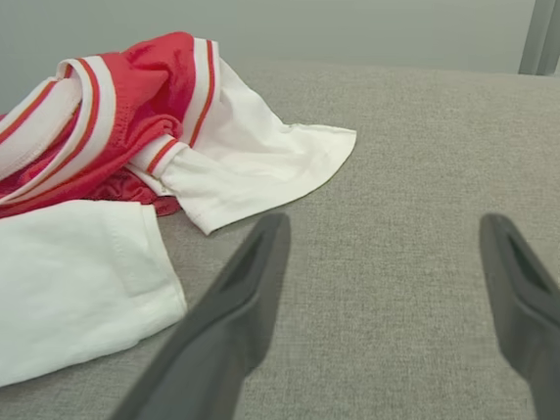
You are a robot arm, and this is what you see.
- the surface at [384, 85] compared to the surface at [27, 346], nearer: the surface at [27, 346]
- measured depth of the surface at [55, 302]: 0.220m
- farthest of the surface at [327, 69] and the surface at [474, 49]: the surface at [474, 49]
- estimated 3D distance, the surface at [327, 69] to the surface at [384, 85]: 0.068m
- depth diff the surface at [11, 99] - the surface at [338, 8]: 0.210m
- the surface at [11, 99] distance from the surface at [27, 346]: 0.854m
